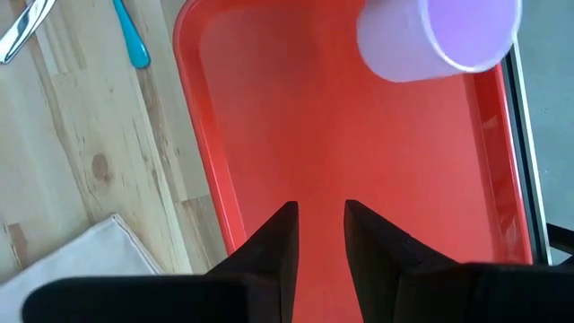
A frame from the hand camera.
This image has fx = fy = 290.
**Question:** Relative to the handle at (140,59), is steering to the right a move toward or away from it?
1) toward 2) away from
**Answer:** 2

**Question:** Relative to the handle, is steering to the right a move toward or away from it?
1) away from 2) toward
**Answer:** 1

